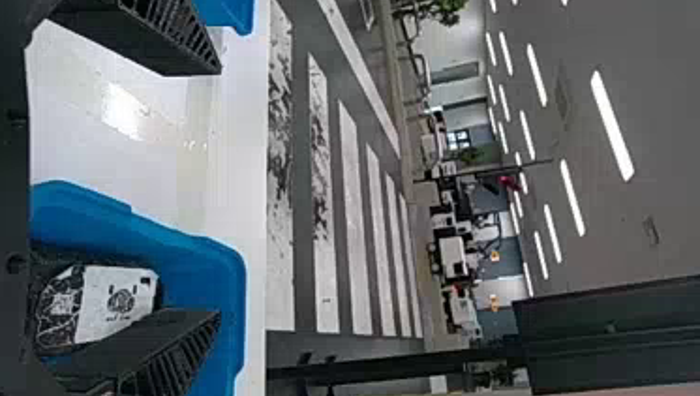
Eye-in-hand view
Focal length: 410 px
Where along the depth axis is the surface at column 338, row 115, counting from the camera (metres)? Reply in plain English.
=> That's 3.97 m.
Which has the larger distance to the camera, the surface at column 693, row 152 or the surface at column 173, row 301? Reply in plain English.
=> The surface at column 693, row 152 is farther.
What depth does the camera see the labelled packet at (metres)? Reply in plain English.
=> Close to 0.34 m.
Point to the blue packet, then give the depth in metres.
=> The camera can't see the blue packet from here.
